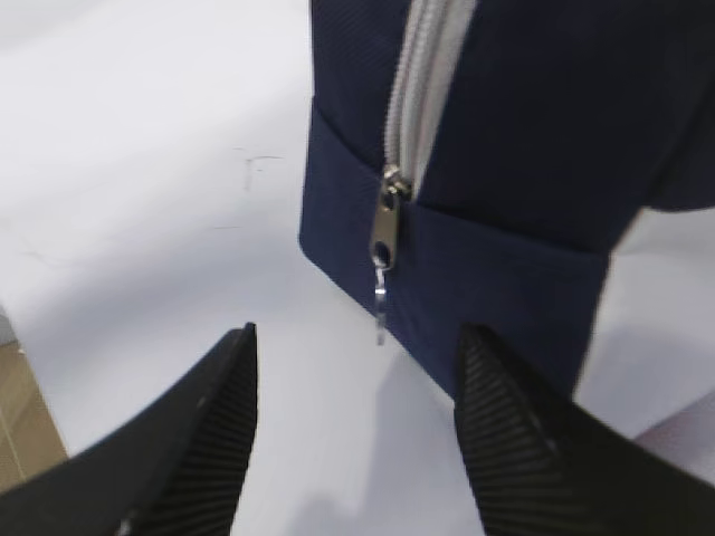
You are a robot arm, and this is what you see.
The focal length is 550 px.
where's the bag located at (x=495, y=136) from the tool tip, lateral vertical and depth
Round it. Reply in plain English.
Approximately 3 centimeters to the right, 5 centimeters up and 2 centimeters forward.
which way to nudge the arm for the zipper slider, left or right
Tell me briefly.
Should be right.
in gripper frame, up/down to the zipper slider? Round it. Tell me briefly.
Looks like 3 centimeters up.
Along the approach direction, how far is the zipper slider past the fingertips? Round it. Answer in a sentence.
It's 4 centimeters.
